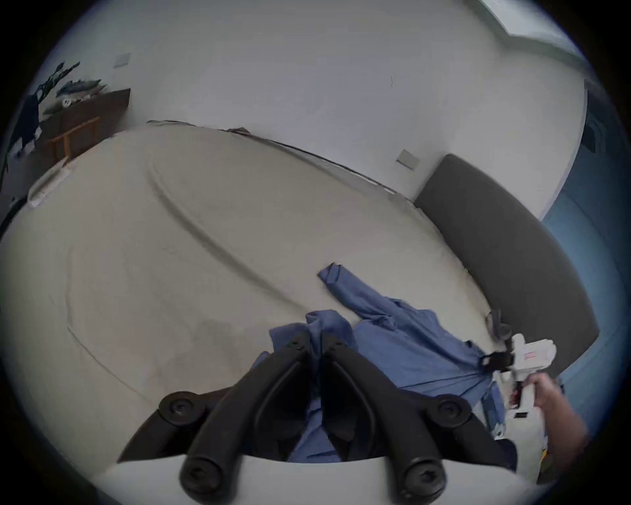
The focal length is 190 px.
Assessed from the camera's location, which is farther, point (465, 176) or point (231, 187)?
point (465, 176)

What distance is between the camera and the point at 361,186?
37.30 inches

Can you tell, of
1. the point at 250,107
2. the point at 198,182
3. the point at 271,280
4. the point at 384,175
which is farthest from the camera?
the point at 384,175

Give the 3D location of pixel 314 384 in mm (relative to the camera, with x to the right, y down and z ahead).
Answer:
(-1, 74, 89)

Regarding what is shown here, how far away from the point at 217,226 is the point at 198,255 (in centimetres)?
8.7

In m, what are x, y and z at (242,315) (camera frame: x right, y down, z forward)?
(-0.108, 0.091, 0.251)

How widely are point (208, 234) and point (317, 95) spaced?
0.991 metres

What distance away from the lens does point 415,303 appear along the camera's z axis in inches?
17.29

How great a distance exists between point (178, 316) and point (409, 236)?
32.21 inches

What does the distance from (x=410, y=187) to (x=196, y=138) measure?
1.423 metres

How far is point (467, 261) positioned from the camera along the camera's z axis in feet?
2.682

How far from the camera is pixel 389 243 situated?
1.990 ft

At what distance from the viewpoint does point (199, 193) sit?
0.395 m

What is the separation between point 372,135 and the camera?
0.985 metres

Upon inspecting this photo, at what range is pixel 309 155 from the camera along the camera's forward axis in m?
1.011

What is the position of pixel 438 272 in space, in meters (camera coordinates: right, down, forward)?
(0.487, 0.075, 0.638)

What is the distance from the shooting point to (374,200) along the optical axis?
0.869m

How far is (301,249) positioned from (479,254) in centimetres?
97.3

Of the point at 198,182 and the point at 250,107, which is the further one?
the point at 250,107

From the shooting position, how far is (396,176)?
1.200 m

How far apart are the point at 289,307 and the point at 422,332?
0.275 metres

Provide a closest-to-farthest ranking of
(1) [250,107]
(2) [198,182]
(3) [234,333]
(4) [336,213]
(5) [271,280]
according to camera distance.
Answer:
(3) [234,333] → (5) [271,280] → (2) [198,182] → (4) [336,213] → (1) [250,107]

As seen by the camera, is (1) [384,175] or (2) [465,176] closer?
(2) [465,176]
